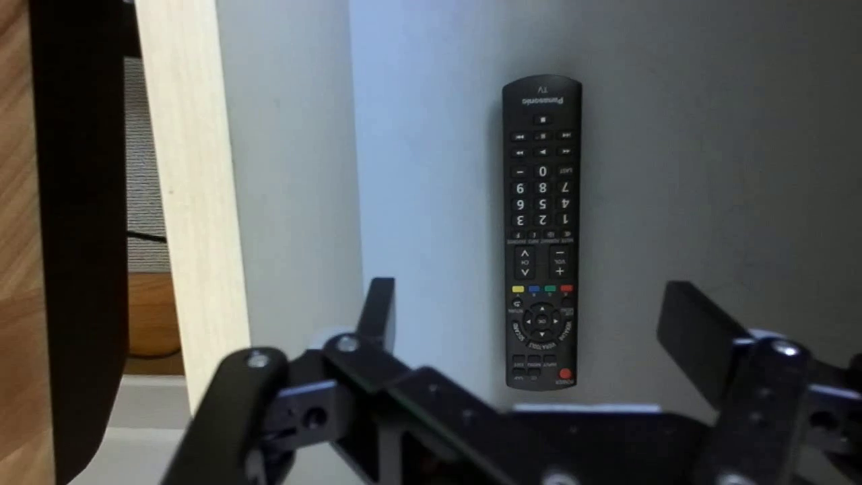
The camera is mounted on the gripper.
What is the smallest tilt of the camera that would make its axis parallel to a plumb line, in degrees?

13

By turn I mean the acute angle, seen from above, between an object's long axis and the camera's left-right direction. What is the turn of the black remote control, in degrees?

87

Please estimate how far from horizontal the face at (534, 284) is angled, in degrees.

0

